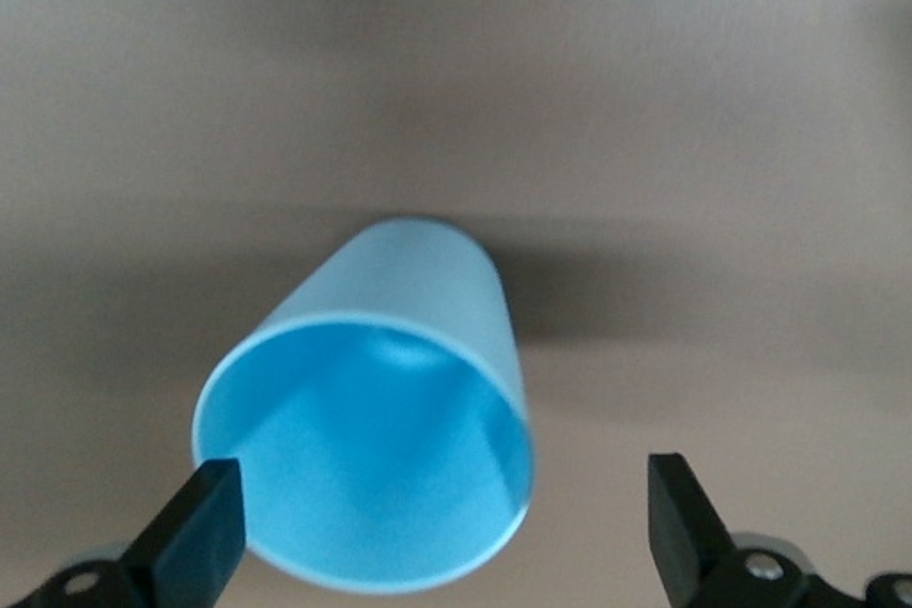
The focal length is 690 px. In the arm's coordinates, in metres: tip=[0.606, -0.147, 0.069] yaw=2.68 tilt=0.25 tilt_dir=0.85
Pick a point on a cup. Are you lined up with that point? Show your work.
Cup: at (368, 410)
Where the gripper would land: (472, 316)
Offset right in the image ~ -0.031 m
Offset up in the image ~ -0.019 m
Image right, in the arm's axes = (cos(yaw), sin(yaw)) = (cos(2.68), sin(2.68)) = (-0.895, 0.445)
Image up, in the arm's axes = (-sin(yaw), cos(yaw)) = (-0.445, -0.895)
Move = offset right * image right + offset up * image up = -0.031 * (-0.895, 0.445) + (-0.019) * (-0.445, -0.895) = (0.036, 0.003) m
Goal = tip + move = (0.606, -0.147) + (0.036, 0.003) = (0.642, -0.144) m
Distance to move = sqrt(0.036**2 + 0.003**2) = 0.036 m
Lined up (within 0.02 m)? 0.036 >= 0.02, so no
